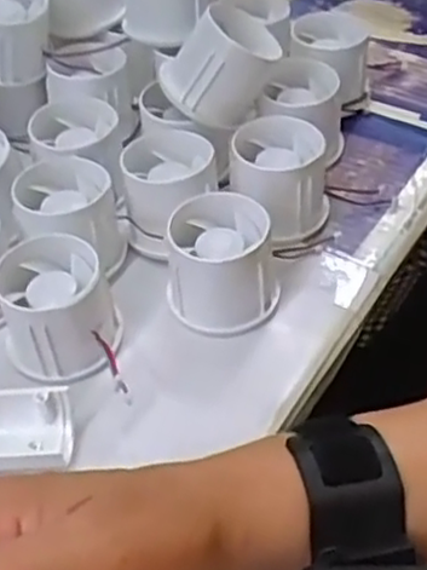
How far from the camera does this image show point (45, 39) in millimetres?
515

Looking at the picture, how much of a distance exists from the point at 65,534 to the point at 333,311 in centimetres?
22.0

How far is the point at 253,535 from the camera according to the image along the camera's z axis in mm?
282

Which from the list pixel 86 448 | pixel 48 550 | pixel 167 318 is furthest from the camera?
pixel 167 318

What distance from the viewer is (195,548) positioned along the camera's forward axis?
0.866ft

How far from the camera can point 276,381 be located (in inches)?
15.57

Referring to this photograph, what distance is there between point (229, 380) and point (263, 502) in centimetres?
11.4

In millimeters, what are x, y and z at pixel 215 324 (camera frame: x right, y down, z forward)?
(1, 20, 413)

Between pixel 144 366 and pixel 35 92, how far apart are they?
0.689 feet

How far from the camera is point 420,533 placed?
0.973 feet

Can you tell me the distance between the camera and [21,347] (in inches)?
15.74

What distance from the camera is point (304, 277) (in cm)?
43.8

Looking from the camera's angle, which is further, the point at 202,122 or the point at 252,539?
the point at 202,122

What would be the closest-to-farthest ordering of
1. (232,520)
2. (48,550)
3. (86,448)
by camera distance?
(48,550), (232,520), (86,448)

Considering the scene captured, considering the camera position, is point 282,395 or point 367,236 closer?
point 282,395

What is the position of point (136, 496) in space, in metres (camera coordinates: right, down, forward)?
(-0.025, 0.067, 0.263)

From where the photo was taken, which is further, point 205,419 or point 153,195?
point 153,195

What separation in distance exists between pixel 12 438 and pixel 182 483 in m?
0.123

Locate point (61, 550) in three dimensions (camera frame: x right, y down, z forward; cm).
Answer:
(-4.3, 7.4, 23.2)

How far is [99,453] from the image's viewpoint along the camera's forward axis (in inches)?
14.84

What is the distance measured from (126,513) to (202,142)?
0.805 feet

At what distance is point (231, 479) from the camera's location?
0.284 m

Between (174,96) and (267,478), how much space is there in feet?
0.791
